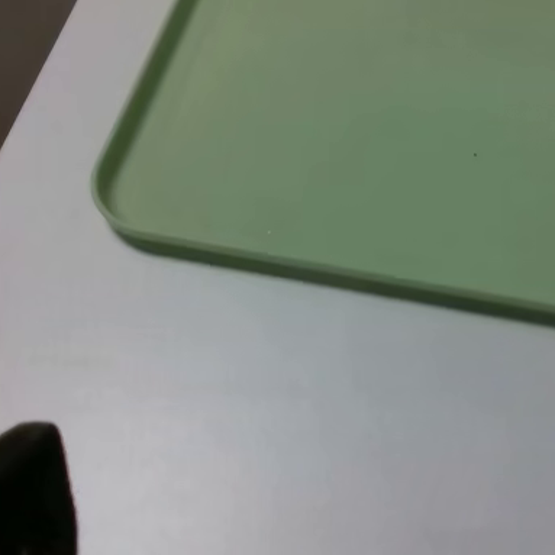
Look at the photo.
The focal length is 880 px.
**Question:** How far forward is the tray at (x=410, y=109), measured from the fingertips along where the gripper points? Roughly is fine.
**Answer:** about 33 centimetres

